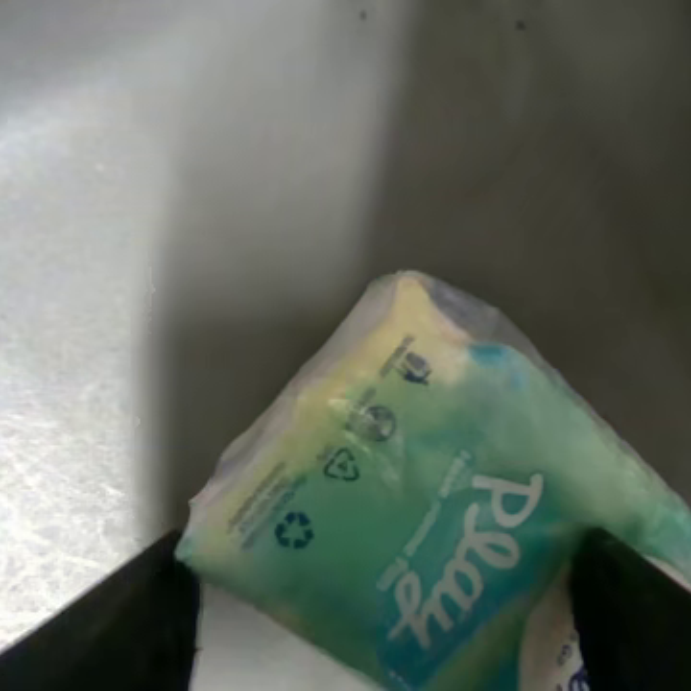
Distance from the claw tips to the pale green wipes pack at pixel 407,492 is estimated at 2 centimetres.
